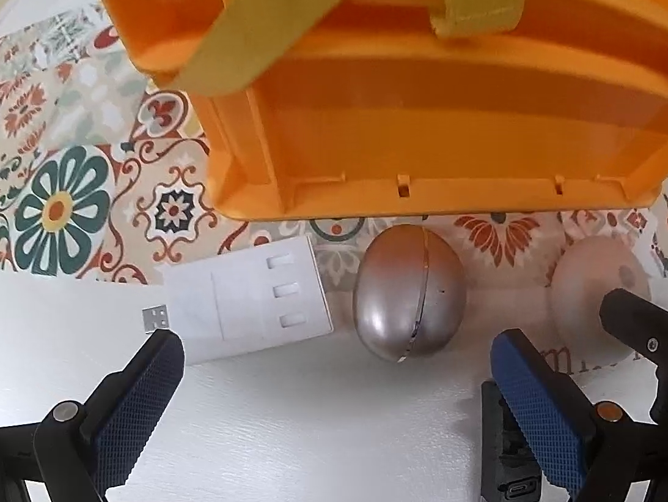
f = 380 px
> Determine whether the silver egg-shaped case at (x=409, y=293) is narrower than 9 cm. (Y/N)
Y
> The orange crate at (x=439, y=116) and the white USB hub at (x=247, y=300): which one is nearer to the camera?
The orange crate
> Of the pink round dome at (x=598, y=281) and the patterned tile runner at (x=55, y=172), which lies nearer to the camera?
The pink round dome
